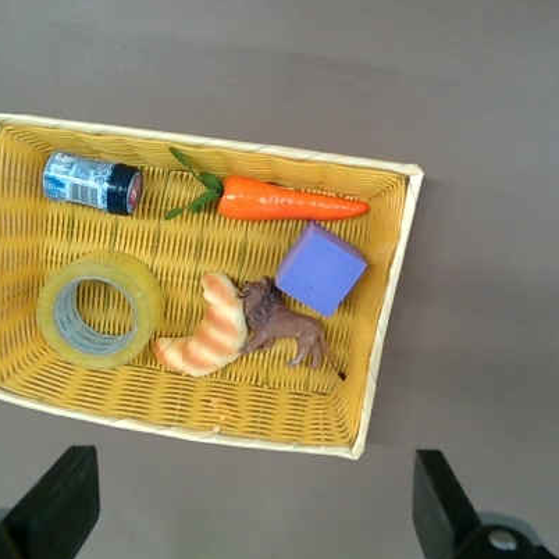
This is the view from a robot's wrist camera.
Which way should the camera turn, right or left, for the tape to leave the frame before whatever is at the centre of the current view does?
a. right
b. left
a
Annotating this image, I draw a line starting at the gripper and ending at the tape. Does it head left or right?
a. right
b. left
b
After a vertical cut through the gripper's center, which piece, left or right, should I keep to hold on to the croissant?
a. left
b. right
a
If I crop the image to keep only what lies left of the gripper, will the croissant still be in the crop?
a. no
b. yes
b
